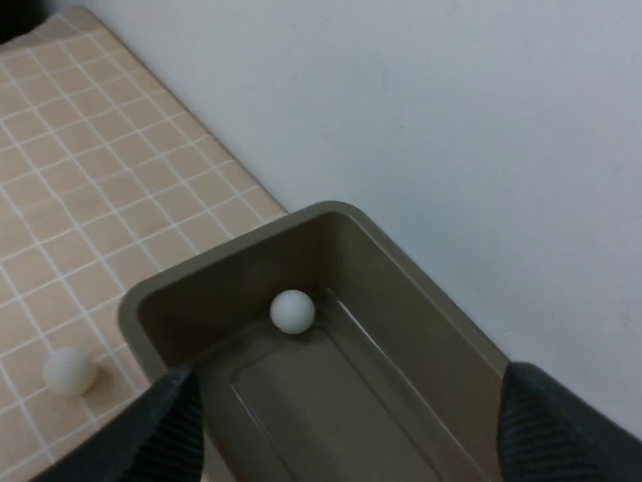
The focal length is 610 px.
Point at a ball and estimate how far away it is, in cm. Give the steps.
Pixel: (291, 310)
Edges: (270, 312), (314, 312)
Span in pixels = 314 - 270 = 44 px
Physical span ~ 3.9 cm
Distance = focal length * physical span / span in pixels = 610 * 3.9 / 44 = 54.1 cm
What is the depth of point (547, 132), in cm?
34.6
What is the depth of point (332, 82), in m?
0.486
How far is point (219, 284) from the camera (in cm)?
50.6
